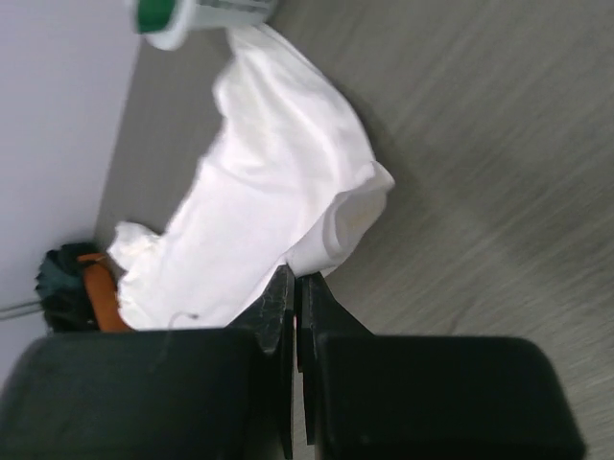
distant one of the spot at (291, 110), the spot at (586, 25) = spot at (291, 110)
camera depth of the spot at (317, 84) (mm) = 315
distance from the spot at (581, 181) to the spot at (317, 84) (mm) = 205
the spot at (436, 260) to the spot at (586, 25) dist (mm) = 158
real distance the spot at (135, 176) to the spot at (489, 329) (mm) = 575
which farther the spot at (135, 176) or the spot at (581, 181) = spot at (135, 176)
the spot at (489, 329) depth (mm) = 250
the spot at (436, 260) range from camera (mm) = 270
